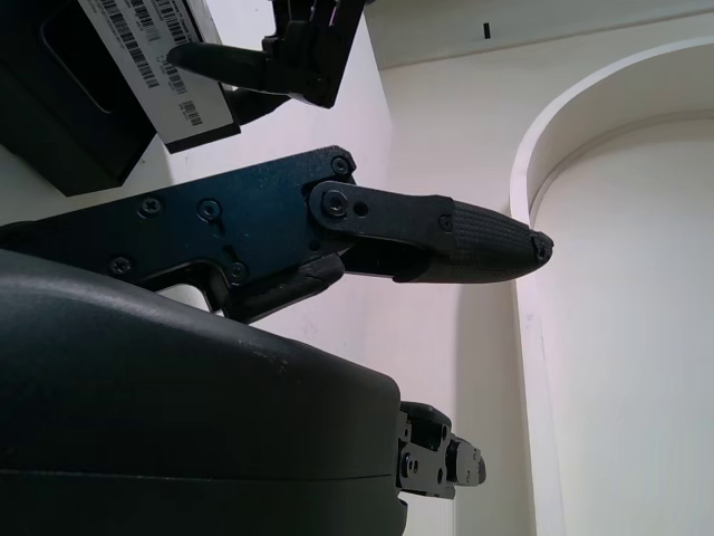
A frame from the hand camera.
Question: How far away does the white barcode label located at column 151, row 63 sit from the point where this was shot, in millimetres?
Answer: Around 198 mm

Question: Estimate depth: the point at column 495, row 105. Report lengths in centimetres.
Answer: Around 135.4 cm

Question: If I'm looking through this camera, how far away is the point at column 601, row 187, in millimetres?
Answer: Around 1033 mm

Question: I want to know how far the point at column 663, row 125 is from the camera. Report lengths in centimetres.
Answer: Around 107.9 cm

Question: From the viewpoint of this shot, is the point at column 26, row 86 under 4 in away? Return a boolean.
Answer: False

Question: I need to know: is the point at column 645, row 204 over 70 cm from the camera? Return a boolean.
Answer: True

